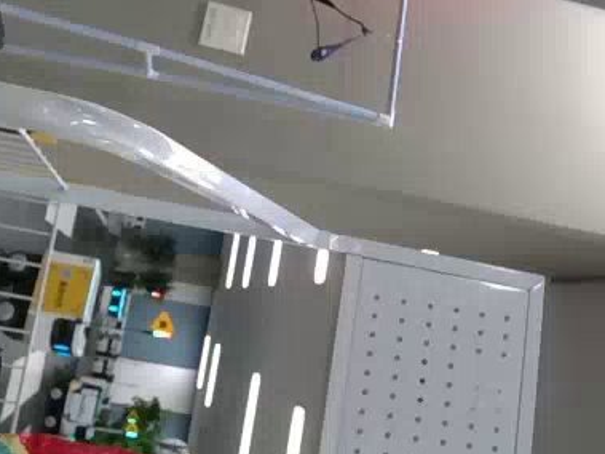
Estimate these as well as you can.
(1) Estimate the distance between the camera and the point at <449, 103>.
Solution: 5.6 feet
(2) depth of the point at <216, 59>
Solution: 5.2 feet
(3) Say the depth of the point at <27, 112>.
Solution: 0.8 feet
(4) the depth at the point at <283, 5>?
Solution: 5.4 feet
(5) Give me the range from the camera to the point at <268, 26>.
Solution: 5.3 feet
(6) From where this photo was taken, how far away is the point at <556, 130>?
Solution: 5.8 feet
